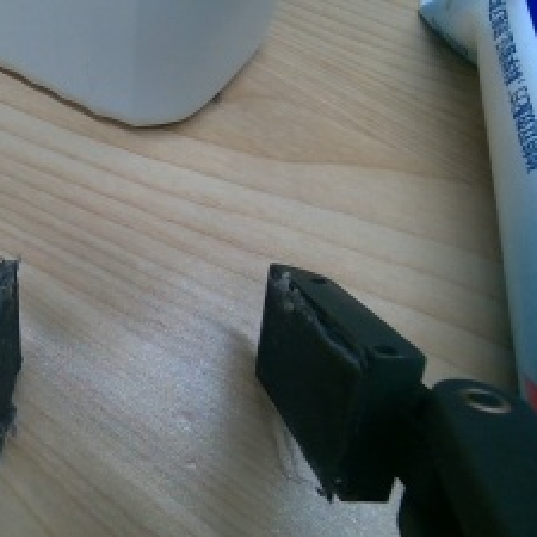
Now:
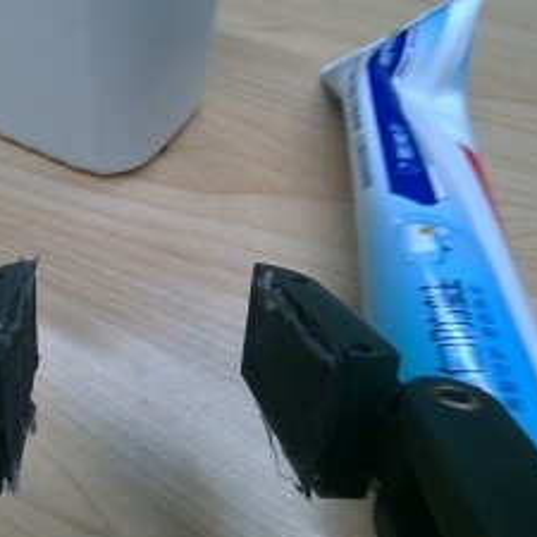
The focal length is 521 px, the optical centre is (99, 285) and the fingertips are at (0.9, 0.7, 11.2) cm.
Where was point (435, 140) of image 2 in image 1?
out of view
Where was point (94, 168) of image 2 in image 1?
[125, 117]
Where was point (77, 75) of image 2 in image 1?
out of view
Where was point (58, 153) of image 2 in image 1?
[77, 95]
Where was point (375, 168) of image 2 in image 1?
out of view
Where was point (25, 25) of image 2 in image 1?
out of view
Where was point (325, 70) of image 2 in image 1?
[426, 2]
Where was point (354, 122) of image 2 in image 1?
[505, 71]
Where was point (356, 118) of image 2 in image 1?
[510, 64]
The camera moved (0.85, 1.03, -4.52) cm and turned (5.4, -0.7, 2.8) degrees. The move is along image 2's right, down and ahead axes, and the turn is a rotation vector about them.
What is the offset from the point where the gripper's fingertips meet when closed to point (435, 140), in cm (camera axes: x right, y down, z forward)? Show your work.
Same point in image 1: out of view, so can't triangulate
Estimated depth ≈ 15.5 cm
Right of the camera = (x − centre x) × depth / focal length = (435 − 99) × 15.5 / 521 = 10.0 cm
Down from the camera = (y − centre y) × depth / focal length = (140 − 285) × 15.5 / 521 = -4.3 cm
Offset = (right, down, depth) − fingertips = (10.0, -4.3, 15.5) − (0.9, 0.7, 11.2) = (9.1, -5.0, 4.3) cm
Between the fingers? no
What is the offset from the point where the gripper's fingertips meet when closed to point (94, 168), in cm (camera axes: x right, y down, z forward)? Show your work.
Same point in image 1: (125, 117)
Lens distortion: small
Corrected for the turn = (125, 117) rotated by (-5.4, 0.7, -2.8) degrees = (124, 168)
Shift in x = 124 − 94 = 30 px
Pixels from centre = 124 − 99 = 25 px
Depth = (focal length × move right − pixels from centre × move ahead) / shift = (521 × 0.85 − 25 × (-4.52)) / 30 = (442.85 − (-113)) / 30 = 555.85 / 30 = 18.5 cm
Right of the camera = (x − centre x) × depth / focal length = (94 − 99) × 18.5 / 521 = -0.2 cm
Down from the camera = (y − centre y) × depth / focal length = (168 − 285) × 18.5 / 521 = -4.2 cm
Offset = (right, down, depth) − fingertips = (-0.2, -4.2, 18.5) − (0.9, 0.7, 11.2) = (-1.1, -4.9, 7.3) cm
Between the fingers? no
